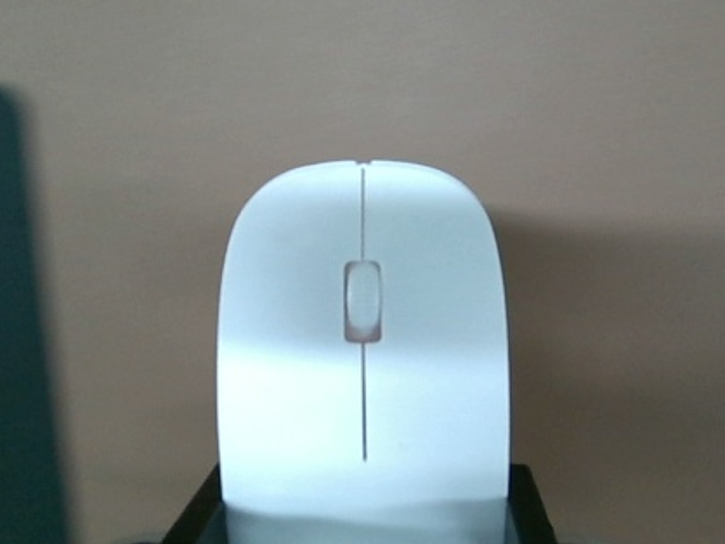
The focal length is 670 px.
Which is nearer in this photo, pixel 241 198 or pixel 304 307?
pixel 304 307

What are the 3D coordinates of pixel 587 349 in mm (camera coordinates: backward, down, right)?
(-241, 28, 82)

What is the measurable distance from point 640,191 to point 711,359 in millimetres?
68

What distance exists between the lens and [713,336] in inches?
9.22

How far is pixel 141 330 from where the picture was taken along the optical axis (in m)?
0.26

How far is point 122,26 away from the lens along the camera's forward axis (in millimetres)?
237

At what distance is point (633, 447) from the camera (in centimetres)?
24.6

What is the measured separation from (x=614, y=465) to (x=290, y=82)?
184 millimetres

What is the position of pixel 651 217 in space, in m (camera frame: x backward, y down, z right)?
(-0.228, -0.019, 0.102)

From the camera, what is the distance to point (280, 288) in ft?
0.45

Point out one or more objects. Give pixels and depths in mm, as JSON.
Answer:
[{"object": "mouse", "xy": [363, 392], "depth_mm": 135}]

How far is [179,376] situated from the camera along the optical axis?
262 millimetres

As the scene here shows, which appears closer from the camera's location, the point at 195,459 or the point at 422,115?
the point at 422,115

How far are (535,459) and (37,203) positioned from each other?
20.8 cm

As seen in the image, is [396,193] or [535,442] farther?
[535,442]

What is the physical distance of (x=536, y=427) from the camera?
0.25 metres

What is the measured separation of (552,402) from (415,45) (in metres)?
0.14

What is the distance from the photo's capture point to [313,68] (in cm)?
23.2
